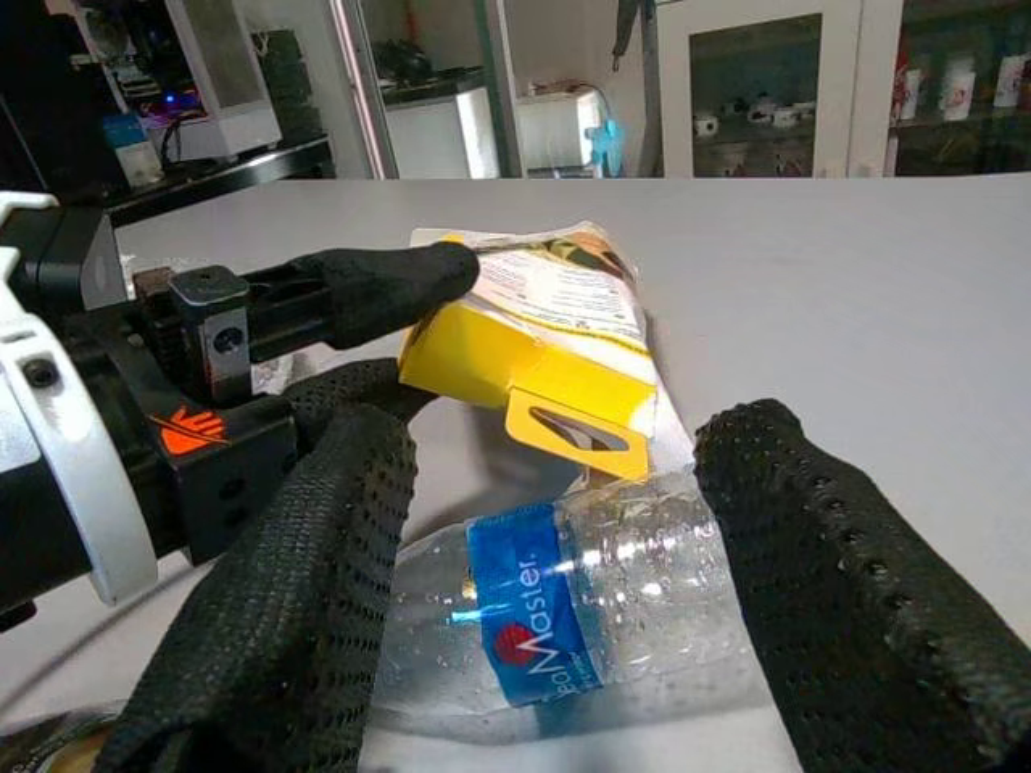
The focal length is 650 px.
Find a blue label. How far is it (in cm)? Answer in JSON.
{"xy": [535, 644], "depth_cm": 16.2}
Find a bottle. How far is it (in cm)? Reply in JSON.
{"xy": [538, 604], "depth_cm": 16.2}
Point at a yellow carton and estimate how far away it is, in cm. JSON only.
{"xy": [542, 345], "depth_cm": 21.8}
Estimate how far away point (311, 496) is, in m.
0.073
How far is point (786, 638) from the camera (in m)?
0.076
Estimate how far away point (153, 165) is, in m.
1.301
